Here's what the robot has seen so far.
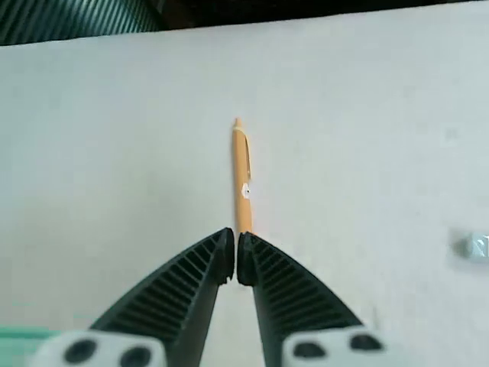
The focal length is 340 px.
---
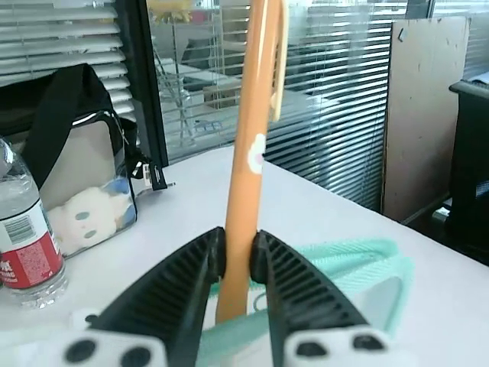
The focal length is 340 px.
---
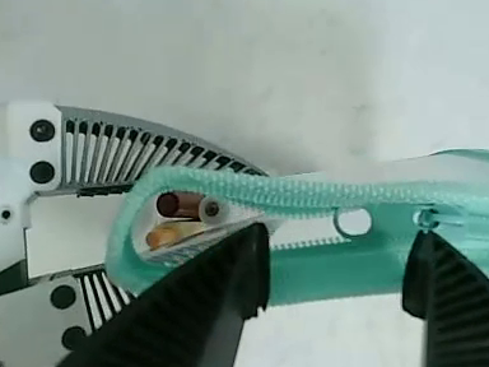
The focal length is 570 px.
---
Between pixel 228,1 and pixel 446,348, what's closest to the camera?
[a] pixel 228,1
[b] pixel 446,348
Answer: [b] pixel 446,348
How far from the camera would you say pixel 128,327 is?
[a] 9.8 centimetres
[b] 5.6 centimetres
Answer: [a] 9.8 centimetres
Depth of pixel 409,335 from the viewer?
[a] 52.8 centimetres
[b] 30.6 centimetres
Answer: [b] 30.6 centimetres
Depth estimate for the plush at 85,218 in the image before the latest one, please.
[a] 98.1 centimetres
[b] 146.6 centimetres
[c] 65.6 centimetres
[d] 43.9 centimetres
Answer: [d] 43.9 centimetres
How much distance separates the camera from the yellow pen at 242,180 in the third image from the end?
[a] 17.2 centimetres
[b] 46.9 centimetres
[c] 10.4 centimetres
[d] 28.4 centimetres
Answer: [d] 28.4 centimetres
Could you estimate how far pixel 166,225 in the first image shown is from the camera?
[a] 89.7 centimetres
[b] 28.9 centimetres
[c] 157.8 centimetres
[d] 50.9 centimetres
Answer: [b] 28.9 centimetres
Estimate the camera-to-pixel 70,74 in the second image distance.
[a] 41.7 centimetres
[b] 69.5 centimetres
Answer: [a] 41.7 centimetres
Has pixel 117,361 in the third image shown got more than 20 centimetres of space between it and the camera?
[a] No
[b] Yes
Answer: [a] No
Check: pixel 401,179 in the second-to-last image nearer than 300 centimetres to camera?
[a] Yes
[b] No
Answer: [a] Yes
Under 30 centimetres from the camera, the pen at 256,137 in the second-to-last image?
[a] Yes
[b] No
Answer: [a] Yes
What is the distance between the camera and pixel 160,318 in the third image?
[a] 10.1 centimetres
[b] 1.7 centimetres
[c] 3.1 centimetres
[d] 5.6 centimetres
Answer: [a] 10.1 centimetres
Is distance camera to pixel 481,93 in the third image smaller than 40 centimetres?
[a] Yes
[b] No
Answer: [a] Yes
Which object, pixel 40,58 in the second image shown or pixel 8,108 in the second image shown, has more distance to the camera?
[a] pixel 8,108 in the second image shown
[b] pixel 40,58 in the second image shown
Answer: [b] pixel 40,58 in the second image shown
